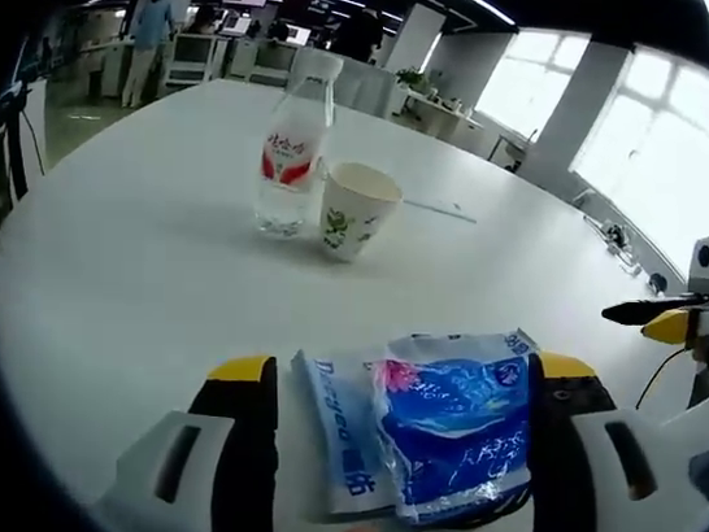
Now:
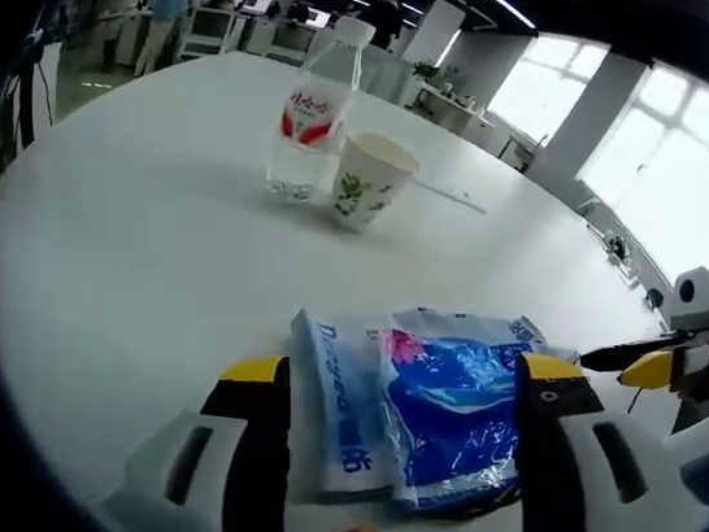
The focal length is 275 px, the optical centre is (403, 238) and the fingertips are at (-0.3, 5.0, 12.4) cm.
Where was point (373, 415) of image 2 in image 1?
[373, 443]
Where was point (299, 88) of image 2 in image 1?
[275, 130]
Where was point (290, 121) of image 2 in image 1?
[270, 163]
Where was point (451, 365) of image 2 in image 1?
[445, 389]
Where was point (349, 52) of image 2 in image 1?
[321, 88]
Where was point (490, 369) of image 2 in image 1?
[485, 388]
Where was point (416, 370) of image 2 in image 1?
[411, 398]
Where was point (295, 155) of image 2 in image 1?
[279, 194]
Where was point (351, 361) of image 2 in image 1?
[350, 394]
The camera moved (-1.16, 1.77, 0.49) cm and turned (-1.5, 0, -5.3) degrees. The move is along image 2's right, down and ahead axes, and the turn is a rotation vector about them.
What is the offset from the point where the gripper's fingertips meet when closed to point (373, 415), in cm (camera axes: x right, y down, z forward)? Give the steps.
Match in image 1: (373, 443)
Lens distortion: too large to triangulate
Depth ≈ 11.0 cm
Right of the camera ≈ -1.4 cm
Down from the camera ≈ 8.4 cm
Offset = (right, down, depth) − fingertips = (-1.4, 8.4, 11.0) − (-0.3, 5.0, 12.4) = (-1.1, 3.4, -1.4) cm
If I closed now, would that point be between the fingertips? no
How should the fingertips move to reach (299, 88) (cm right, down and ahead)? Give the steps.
Match in image 1: (275, 130)
Lens distortion: too large to triangulate
Depth ≈ 18.1 cm
Right of the camera ≈ -8.2 cm
Down from the camera ≈ -11.8 cm
Offset = (right, down, depth) − fingertips = (-8.2, -11.8, 18.1) − (-0.3, 5.0, 12.4) = (-7.9, -16.8, 5.7) cm
If I closed now, would that point be between the fingertips? no
